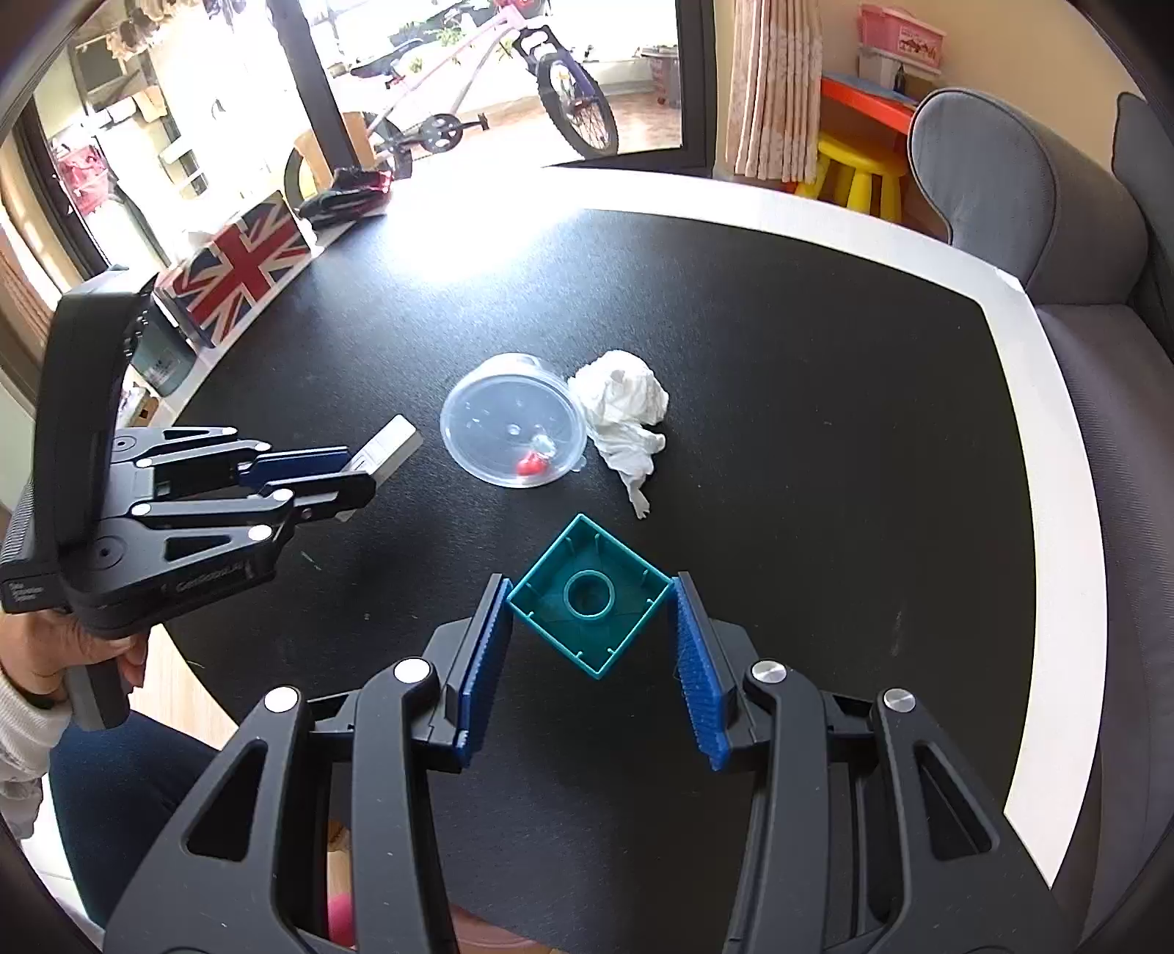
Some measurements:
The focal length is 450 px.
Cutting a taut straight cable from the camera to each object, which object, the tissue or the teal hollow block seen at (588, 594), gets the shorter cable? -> the teal hollow block
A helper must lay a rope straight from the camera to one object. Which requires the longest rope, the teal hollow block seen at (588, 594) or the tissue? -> the tissue
